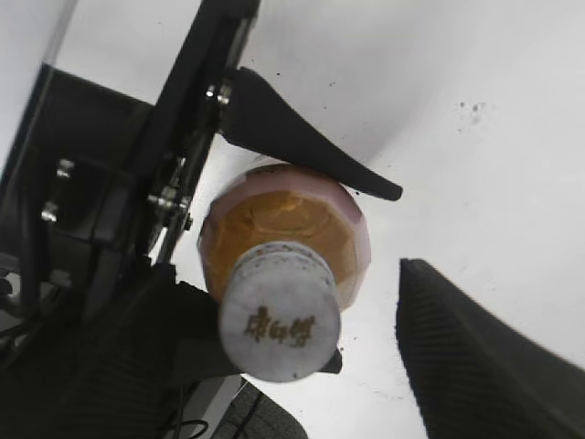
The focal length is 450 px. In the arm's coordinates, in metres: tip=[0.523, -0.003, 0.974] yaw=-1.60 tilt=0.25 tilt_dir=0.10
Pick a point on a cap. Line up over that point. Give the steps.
Cap: at (279, 315)
Going straight down, the gripper lands at: (290, 296)
Offset right in the picture ≈ -0.003 m
Offset up in the picture ≈ 0.003 m
Picture right, in the arm's axes = (cos(yaw), sin(yaw)) = (cos(-1.60), sin(-1.60)) = (-0.029, -1.000)
Picture up, in the arm's axes = (-sin(yaw), cos(yaw)) = (1.000, -0.029)
Move = offset right · picture right + offset up · picture up = -0.003 · (-0.029, -1.000) + 0.003 · (1.000, -0.029) = (0.003, 0.003) m
New position = tip + move = (0.523, -0.003) + (0.003, 0.003) = (0.526, 0.000) m
Distance to move = √(0.003² + 0.003²) = 0.004 m
Lined up already (within 0.02 m)? 0.004 < 0.02, so yes
